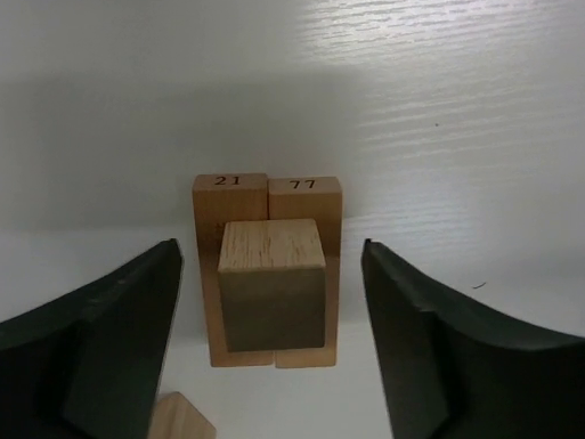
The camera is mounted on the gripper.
Input: How wide is the small tan cube near [270, 260] from the gripper's point of view?
[A] 1 inch
[B] 2 inches
Output: [A] 1 inch
Input: What depth does the camera see the tan block near [222, 197] at?
[A] 3 inches
[B] 6 inches
Output: [B] 6 inches
